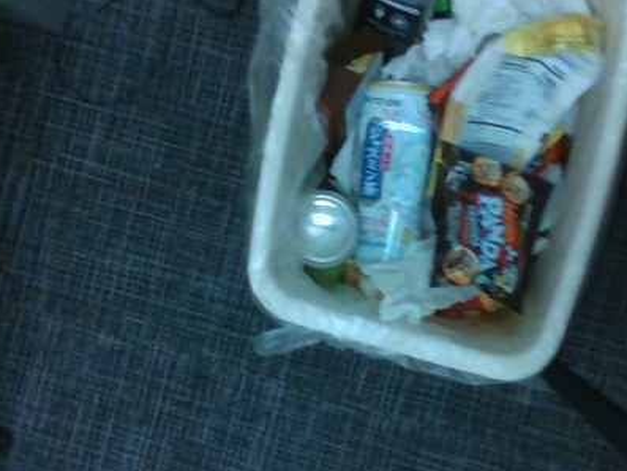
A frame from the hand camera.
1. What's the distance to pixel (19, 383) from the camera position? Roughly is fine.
108 centimeters
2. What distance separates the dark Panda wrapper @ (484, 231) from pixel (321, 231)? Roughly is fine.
13 centimeters
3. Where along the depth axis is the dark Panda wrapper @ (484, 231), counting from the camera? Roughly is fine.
71 centimeters
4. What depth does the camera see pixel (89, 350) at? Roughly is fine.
107 centimeters
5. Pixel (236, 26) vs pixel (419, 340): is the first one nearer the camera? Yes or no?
no
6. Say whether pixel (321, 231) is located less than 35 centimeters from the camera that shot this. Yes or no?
no
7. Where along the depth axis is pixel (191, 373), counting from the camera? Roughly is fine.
106 centimeters
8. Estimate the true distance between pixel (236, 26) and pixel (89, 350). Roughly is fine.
39 centimeters
